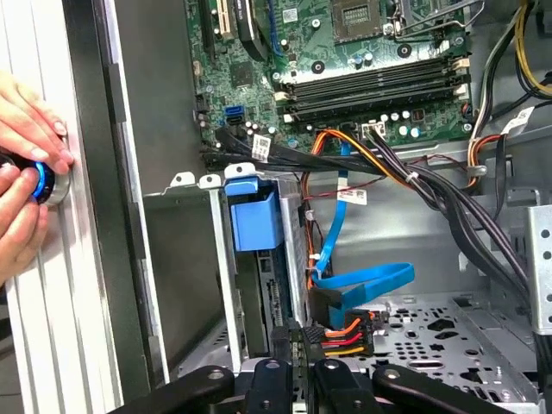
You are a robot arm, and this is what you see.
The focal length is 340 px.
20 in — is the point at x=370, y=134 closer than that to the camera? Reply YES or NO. YES.
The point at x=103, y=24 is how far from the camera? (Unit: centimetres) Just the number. 18.6
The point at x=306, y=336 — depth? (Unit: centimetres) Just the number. 14.1
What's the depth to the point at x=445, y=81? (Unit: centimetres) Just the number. 28.8
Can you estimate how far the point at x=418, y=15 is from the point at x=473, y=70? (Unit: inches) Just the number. 2.7
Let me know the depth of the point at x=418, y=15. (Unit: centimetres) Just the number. 29.4
